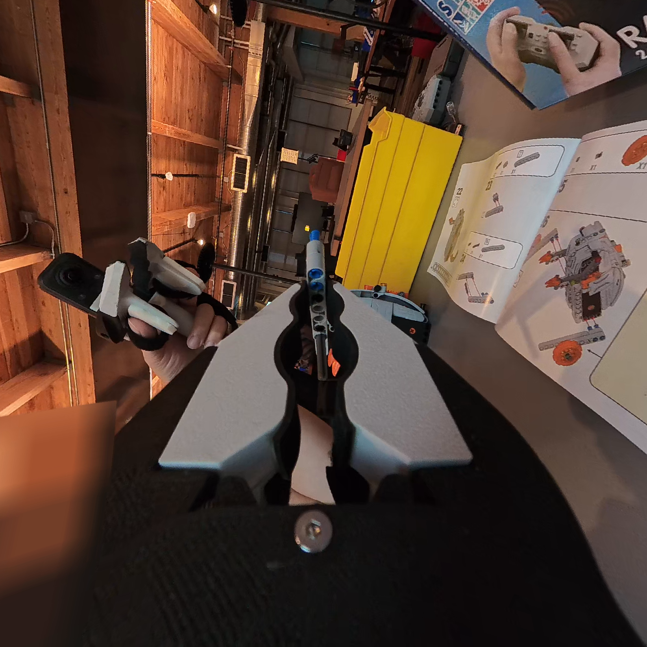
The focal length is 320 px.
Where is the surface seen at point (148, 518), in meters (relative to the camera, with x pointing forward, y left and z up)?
(0.057, 0.030, -0.034)

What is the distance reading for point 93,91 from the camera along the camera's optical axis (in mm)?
2331

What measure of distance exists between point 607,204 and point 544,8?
3.63 inches

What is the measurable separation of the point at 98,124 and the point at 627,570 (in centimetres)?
341.7

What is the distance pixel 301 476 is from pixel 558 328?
0.959ft

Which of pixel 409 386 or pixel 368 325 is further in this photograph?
pixel 368 325

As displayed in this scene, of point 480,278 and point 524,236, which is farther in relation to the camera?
point 480,278

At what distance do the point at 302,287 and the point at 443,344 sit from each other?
23.8 cm

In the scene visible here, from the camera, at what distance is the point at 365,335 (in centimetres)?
9.9

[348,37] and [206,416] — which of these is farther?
[348,37]

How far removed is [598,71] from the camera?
0.477 ft

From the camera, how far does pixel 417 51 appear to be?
11.912ft

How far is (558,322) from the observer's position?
0.171 metres

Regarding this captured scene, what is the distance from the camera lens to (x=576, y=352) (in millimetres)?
159

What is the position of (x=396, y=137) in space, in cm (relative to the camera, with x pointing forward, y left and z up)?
(36.6, -8.7, 22.1)

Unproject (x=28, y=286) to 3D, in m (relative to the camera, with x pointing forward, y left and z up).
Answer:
(2.954, 2.774, 0.355)

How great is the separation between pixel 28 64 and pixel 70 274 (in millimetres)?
3320

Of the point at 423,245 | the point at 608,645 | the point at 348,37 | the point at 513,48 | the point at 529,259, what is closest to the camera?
the point at 608,645

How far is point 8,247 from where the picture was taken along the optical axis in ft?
8.585

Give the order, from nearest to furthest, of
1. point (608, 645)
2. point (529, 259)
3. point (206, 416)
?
point (608, 645)
point (206, 416)
point (529, 259)

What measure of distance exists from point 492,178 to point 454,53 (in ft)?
1.048

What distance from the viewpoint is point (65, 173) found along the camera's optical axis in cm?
257.7

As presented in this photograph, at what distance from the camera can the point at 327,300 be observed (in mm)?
130
